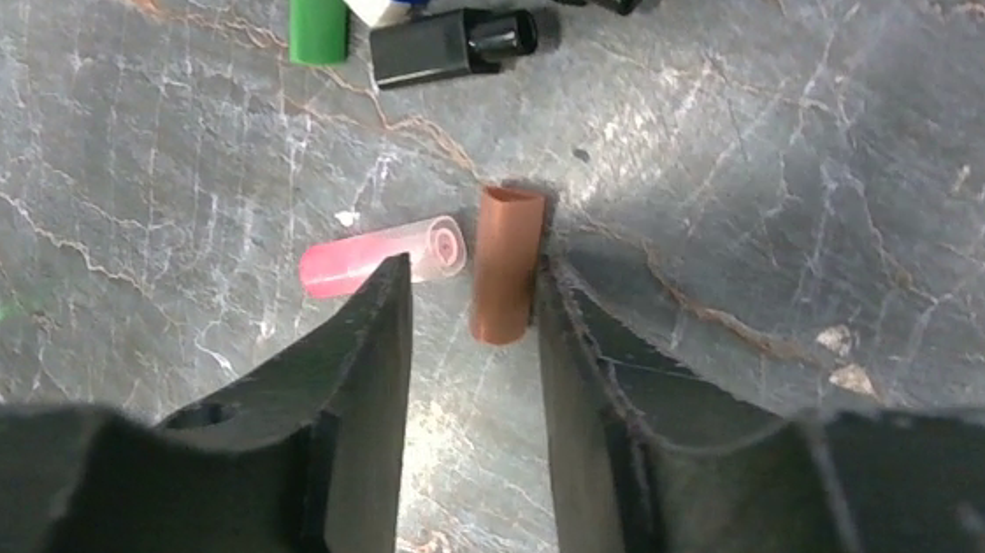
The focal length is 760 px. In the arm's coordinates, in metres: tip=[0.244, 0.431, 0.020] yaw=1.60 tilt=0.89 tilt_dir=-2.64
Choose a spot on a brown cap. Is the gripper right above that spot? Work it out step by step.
Brown cap: at (511, 208)
Where the gripper would land: (483, 267)
Gap right in the picture ≈ 0.006 m
Gap up in the picture ≈ 0.013 m
Picture right, in the arm's axes = (cos(yaw), sin(yaw)) = (cos(1.60), sin(1.60)) = (-0.029, 1.000)
Picture up, in the arm's axes = (-sin(yaw), cos(yaw)) = (-1.000, -0.029)
Move = gap right × picture right + gap up × picture up = 0.006 × (-0.029, 1.000) + 0.013 × (-1.000, -0.029) = (-0.013, 0.006) m
Goal = tip + move = (0.244, 0.431) + (-0.013, 0.006) = (0.231, 0.437) m
Length of the move = √((-0.013)² + 0.006²) = 0.014 m
Lined up (within 0.02 m)? 0.014 < 0.02, so yes
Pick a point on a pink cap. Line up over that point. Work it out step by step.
Pink cap: at (336, 265)
Where the gripper would land: (483, 267)
Gap right in the picture ≈ -0.041 m
Gap up in the picture ≈ -0.005 m
Picture right, in the arm's axes = (cos(yaw), sin(yaw)) = (cos(1.60), sin(1.60)) = (-0.029, 1.000)
Picture up, in the arm's axes = (-sin(yaw), cos(yaw)) = (-1.000, -0.029)
Move = gap right × picture right + gap up × picture up = -0.041 × (-0.029, 1.000) + (-0.005) × (-1.000, -0.029) = (0.006, -0.041) m
Goal = tip + move = (0.244, 0.431) + (0.006, -0.041) = (0.250, 0.390) m
Length of the move = √(0.006² + (-0.041)²) = 0.041 m
Lined up before moving (within 0.02 m)? 0.041 ≥ 0.02, so no
